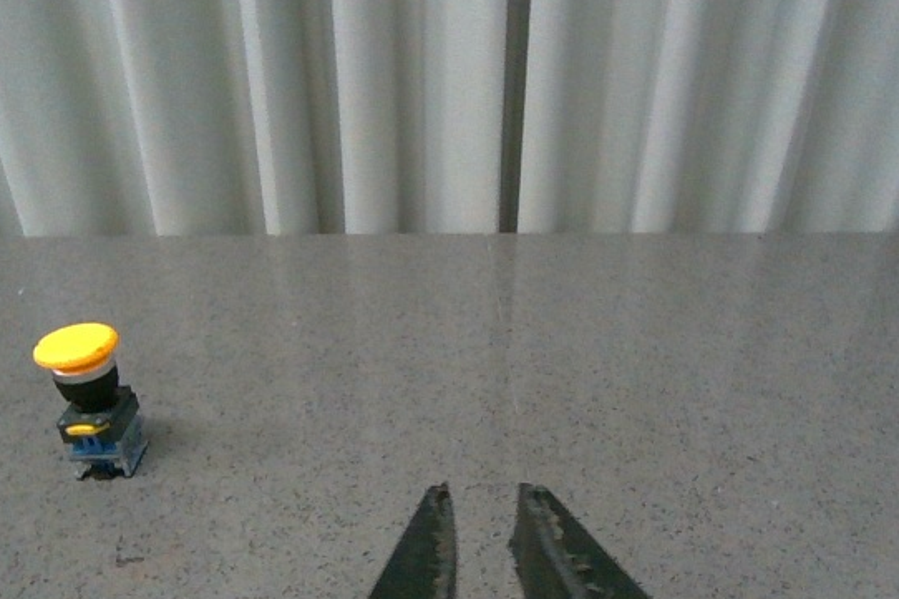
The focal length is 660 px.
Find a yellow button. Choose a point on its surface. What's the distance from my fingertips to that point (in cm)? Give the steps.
Where the fingertips would meet: at (460, 504), depth ≈ 10.0 cm
Yellow button: at (73, 349), depth ≈ 31.5 cm
Ahead = object depth - fingertip depth = 31.5 - 10.0 = 21.5 cm
Right of the fingertips ≈ -16.9 cm
Down from the fingertips ≈ -2.6 cm
Distance = √(ahead² + right² + down²) = √(21.5² + (-16.9)² + (-2.6)²) = 27.5 cm
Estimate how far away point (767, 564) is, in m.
0.297
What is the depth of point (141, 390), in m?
0.422
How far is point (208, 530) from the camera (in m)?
0.316
